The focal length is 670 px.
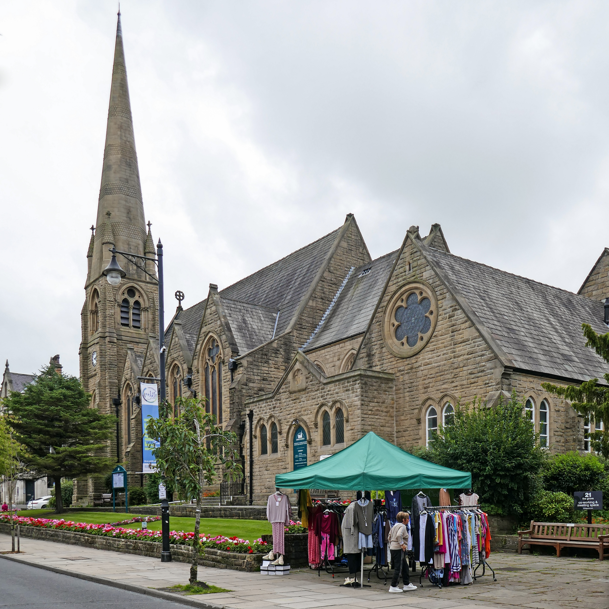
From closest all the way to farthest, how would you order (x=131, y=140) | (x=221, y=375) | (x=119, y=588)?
(x=119, y=588), (x=221, y=375), (x=131, y=140)

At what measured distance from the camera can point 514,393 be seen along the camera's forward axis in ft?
68.1

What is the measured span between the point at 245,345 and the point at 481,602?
26512 mm

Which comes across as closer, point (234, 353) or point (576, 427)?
point (576, 427)

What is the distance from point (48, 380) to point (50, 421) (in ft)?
8.41

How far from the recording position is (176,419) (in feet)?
48.9

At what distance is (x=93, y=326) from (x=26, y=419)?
20550 millimetres

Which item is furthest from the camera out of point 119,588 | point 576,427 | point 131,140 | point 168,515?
point 131,140

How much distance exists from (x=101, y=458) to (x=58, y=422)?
306 centimetres

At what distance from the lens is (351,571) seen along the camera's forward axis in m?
13.9

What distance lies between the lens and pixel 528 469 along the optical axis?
758 inches

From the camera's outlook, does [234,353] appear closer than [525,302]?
No

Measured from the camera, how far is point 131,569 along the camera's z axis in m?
16.2

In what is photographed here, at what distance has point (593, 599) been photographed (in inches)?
433

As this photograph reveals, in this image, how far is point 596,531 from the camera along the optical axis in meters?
16.5

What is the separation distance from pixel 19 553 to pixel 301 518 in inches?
415

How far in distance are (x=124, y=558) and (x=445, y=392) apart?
39.0 ft

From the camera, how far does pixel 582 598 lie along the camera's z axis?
11164mm

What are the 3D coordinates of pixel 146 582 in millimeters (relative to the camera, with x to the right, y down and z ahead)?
(-3259, 5756, 13914)

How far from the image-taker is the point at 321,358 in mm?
33344

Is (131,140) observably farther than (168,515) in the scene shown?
Yes

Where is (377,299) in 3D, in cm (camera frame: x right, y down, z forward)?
(355, -25, 3294)

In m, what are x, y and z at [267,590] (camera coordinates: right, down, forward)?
(-0.70, 5.42, 12.75)
